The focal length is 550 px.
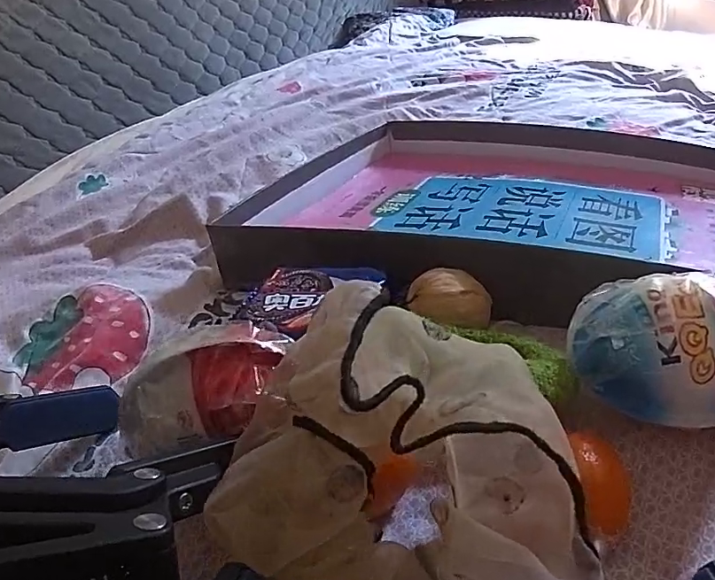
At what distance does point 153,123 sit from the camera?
0.78 m

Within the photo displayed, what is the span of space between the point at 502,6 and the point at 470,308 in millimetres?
1939

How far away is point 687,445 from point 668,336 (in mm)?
42

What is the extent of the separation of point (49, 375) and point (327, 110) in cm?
41.3

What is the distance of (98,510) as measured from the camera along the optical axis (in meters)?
0.11

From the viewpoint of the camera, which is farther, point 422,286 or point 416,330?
point 422,286

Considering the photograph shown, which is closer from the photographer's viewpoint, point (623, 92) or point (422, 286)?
point (422, 286)

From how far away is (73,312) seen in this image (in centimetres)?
30.6

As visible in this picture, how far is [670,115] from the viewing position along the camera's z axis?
516 millimetres

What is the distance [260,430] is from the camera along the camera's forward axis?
4.91 inches

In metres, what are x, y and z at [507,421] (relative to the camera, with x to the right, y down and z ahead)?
(0.030, 0.026, 0.103)

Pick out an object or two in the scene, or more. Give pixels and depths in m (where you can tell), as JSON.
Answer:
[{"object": "orange ball", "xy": [602, 486], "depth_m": 0.124}, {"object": "wrapped toy egg", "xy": [195, 398], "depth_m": 0.162}, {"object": "walnut", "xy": [452, 296], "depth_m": 0.210}, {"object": "beige hair scrunchie", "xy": [434, 504]}, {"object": "blue cookie packet", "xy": [297, 291], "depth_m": 0.229}]

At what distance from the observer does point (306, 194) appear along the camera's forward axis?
377mm

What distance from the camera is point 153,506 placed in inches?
4.41

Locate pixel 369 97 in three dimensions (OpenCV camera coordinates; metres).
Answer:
(0.005, -0.232, 0.630)

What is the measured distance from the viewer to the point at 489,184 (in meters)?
0.37

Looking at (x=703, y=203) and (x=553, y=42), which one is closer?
(x=703, y=203)
